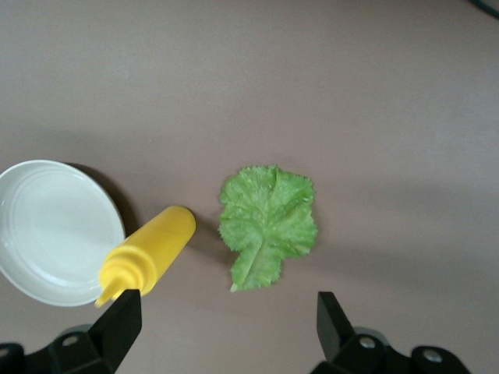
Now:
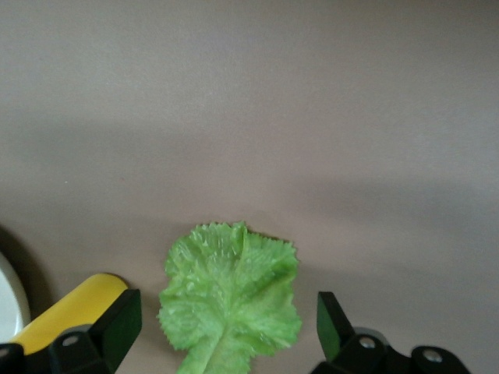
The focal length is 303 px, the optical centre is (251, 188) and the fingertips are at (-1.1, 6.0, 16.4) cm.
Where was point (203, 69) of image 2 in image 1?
[247, 58]
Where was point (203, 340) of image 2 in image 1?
[249, 247]
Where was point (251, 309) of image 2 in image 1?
[282, 225]
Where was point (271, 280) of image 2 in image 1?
[295, 205]
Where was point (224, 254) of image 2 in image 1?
[263, 187]
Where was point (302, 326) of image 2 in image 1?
[318, 233]
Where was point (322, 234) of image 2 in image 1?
[330, 171]
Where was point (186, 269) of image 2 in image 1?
[236, 199]
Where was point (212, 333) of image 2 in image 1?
[255, 241]
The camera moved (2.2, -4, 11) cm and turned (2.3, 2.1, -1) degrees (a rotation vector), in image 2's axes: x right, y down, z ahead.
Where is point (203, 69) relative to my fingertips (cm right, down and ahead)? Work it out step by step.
In image 1: (247, 58)
Lens distortion: small
Without the rotation = (247, 58) rotated by (-2.3, -2.1, 1) degrees = (238, 72)
Parallax in x = 238 - 203 = 35 px
Pixels from centre = 238 - 251 = -13 px
Depth = (focal length · move right - pixels from centre · move ahead) / parallax = (303 · 2.2 - (-13) · 11) / 35 = (666.6 - (-143)) / 35 = 809.6 / 35 = 23.1 cm
Right of the camera = (x - centre x) · depth / focal length = (203 - 251) · 23.1 / 303 = -3.7 cm
Down from the camera = (y - centre y) · depth / focal length = (69 - 188) · 23.1 / 303 = -9.1 cm
From the fingertips = (right, down, depth) - fingertips = (-3.7, -9.1, 23.1) - (-1.1, 6.0, 16.4) = (-2.6, -15.1, 6.7) cm
Is that point where the fingertips would close? no
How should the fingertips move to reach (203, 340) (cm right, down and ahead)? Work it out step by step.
In image 1: (249, 247)
Lens distortion: small
Without the rotation = (249, 247) rotated by (-2.3, -2.1, 1) degrees = (237, 260)
Parallax in y = 260 - 340 = -80 px
Pixels from centre = 260 - 188 = 72 px
Depth = (focal length · move down - pixels from centre · move ahead) / parallax = (303 · (-4) - 72 · 11) / (-80) = (-1212 - 792) / (-80) = -2004 / (-80) = 25.1 cm
Right of the camera ≈ -4.0 cm
Down from the camera ≈ 12.8 cm
From the fingertips = (right, down, depth) - fingertips = (-4.0, 12.8, 25.1) - (-1.1, 6.0, 16.4) = (-2.9, 6.8, 8.7) cm
Is that point where the fingertips would close? no
